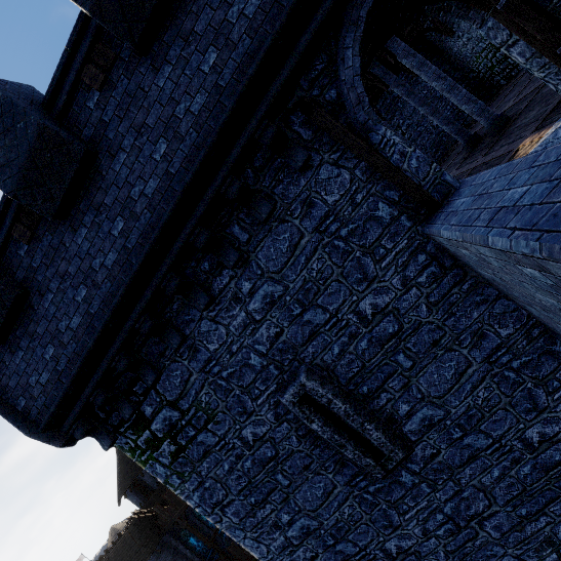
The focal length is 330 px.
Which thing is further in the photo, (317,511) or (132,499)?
(132,499)

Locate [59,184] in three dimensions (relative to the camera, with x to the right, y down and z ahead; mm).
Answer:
(-3520, -1539, 5520)

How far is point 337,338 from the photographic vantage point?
18.9 ft

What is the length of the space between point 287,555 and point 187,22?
9.90m

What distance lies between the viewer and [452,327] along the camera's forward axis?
208 inches

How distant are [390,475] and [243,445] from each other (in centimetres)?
289

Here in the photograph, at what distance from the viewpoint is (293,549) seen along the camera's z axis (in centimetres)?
679

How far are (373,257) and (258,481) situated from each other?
5085mm

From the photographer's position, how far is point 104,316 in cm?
615

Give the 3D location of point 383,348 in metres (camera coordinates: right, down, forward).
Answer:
(1.80, 1.19, 5.60)

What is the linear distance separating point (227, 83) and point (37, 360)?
20.6 ft

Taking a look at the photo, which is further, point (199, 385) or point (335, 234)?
point (199, 385)

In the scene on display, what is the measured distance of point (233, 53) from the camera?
486 centimetres

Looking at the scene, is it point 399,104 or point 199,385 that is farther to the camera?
point 399,104

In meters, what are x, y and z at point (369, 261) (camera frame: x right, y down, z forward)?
(1.50, -0.32, 5.39)

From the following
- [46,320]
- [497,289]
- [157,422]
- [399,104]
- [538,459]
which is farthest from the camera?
[399,104]

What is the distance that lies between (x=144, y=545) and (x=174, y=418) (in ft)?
115

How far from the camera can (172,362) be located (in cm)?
661

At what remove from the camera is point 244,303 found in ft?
19.8

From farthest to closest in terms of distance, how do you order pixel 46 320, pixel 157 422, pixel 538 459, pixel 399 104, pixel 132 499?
pixel 132 499
pixel 399 104
pixel 157 422
pixel 46 320
pixel 538 459

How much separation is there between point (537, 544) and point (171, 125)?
31.5 ft

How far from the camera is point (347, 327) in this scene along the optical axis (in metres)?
5.68

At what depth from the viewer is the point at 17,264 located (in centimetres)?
640
